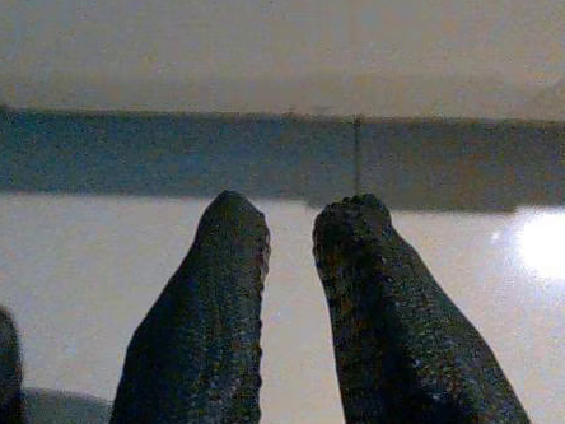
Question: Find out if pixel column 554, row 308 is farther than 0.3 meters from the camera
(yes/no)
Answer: Yes

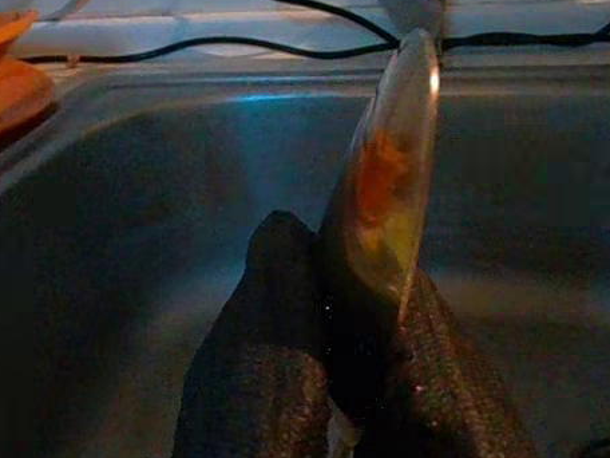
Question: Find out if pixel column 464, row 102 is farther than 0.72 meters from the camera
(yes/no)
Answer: No

